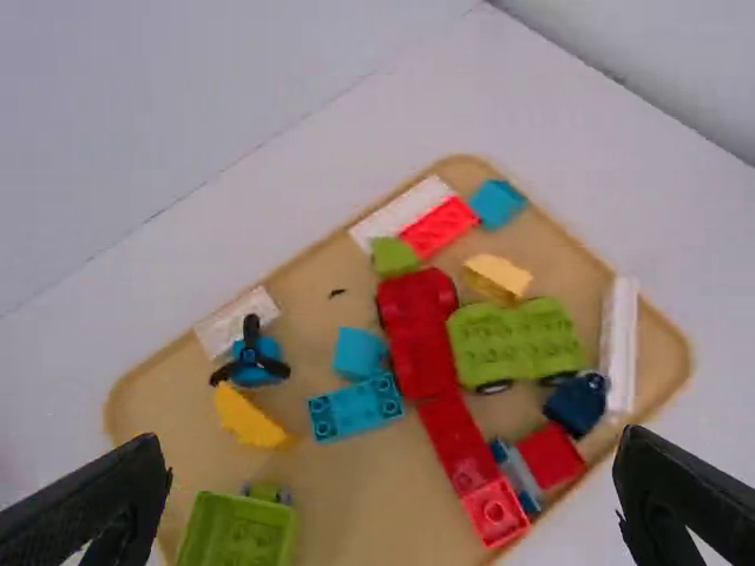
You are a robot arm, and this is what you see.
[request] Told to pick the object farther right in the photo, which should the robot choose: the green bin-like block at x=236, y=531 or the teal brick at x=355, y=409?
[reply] the teal brick
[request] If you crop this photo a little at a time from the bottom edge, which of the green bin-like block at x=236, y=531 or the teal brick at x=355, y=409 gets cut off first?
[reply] the green bin-like block
